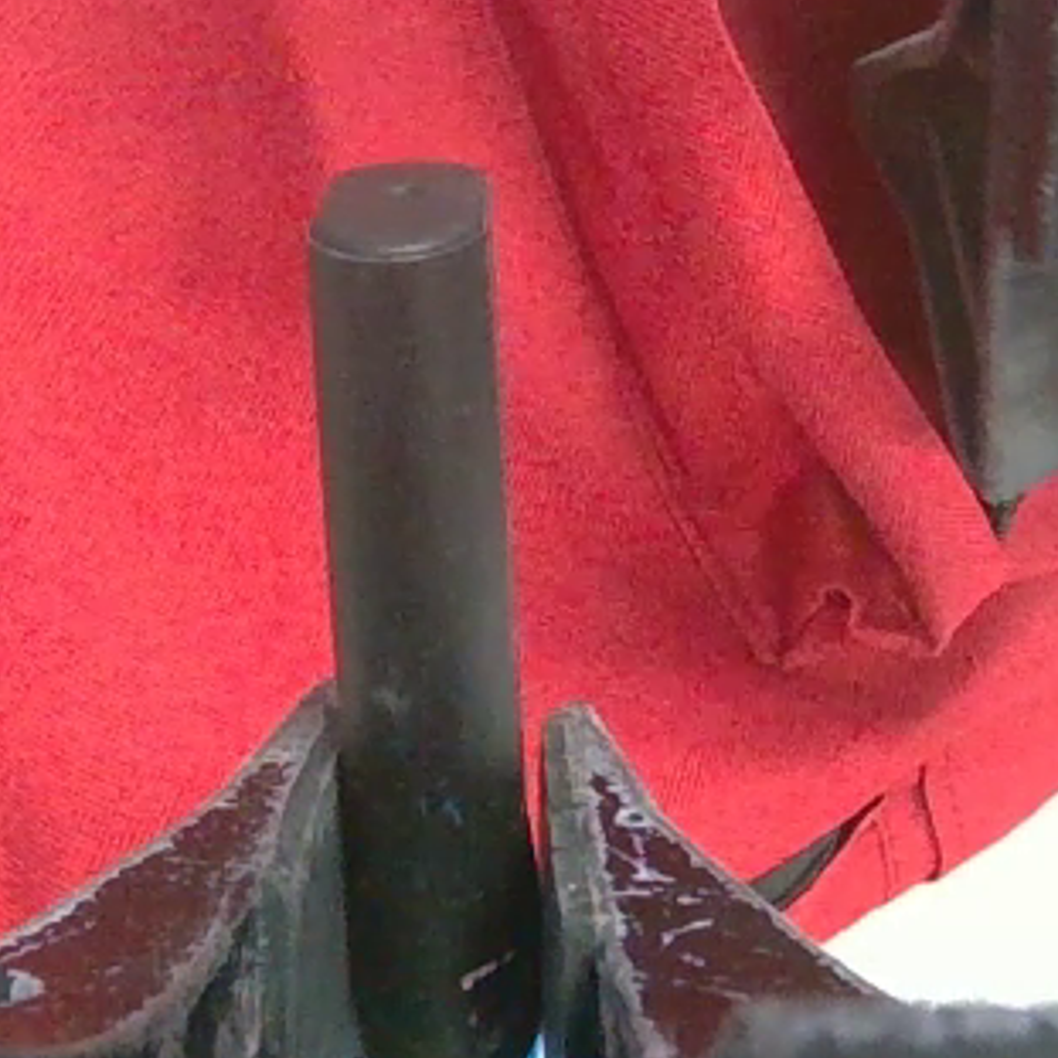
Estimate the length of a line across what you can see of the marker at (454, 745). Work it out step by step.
Real span: about 1.3 cm
Endpoints: (337, 754), (520, 740)
Span in pixels = sqrt((520 - 337)^2 + (754 - 740)^2) = 184 px
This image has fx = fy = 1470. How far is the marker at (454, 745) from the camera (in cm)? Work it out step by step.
Depth = focal length * real span / span in pixels = 1470 * 1.3 / 184 = 10.4 cm
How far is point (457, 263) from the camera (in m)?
0.09
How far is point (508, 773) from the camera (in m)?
0.11
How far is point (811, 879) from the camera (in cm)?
26.6
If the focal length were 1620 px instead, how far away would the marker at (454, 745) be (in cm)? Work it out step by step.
Depth = focal length * real span / span in pixels = 1620 * 1.3 / 184 = 11.4 cm
